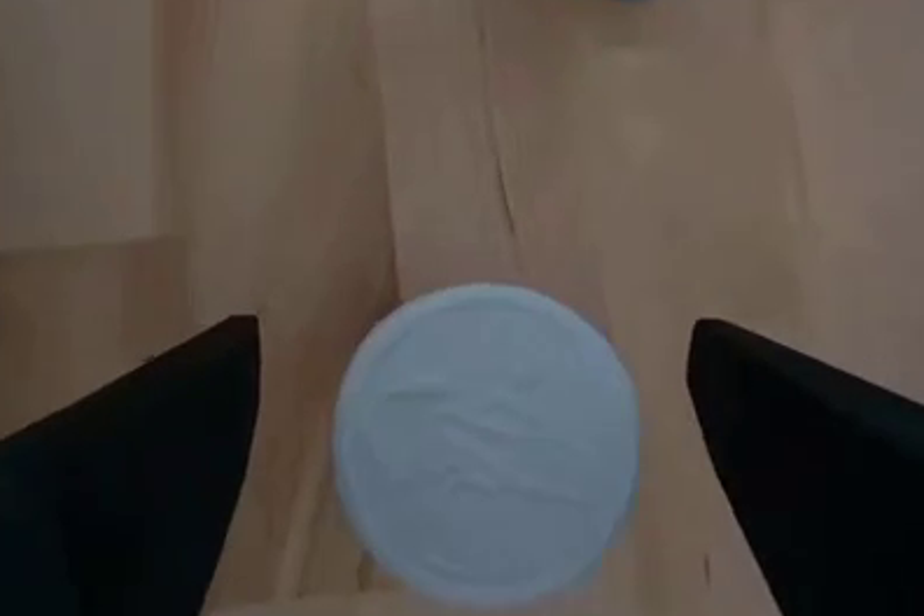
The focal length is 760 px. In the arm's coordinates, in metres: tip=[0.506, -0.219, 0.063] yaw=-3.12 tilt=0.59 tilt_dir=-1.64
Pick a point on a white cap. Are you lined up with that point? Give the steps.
White cap: pixel (484, 421)
Going straight down, the gripper lands at: (490, 360)
Offset right in the picture ≈ -0.003 m
Offset up in the picture ≈ -0.009 m
Picture right, in the arm's axes = (cos(yaw), sin(yaw)) = (cos(-3.12), sin(-3.12)) = (-1.000, -0.022)
Picture up, in the arm's axes = (-sin(yaw), cos(yaw)) = (0.022, -1.000)
Move = offset right × picture right + offset up × picture up = -0.003 × (-1.000, -0.022) + (-0.009) × (0.022, -1.000) = (0.003, 0.009) m
Target = tip + move = (0.506, -0.219) + (0.003, 0.009) = (0.509, -0.210) m
Distance to move = √(0.003² + 0.009²) = 0.009 m
Lined up (within 0.02 m)? 0.009 < 0.02, so yes
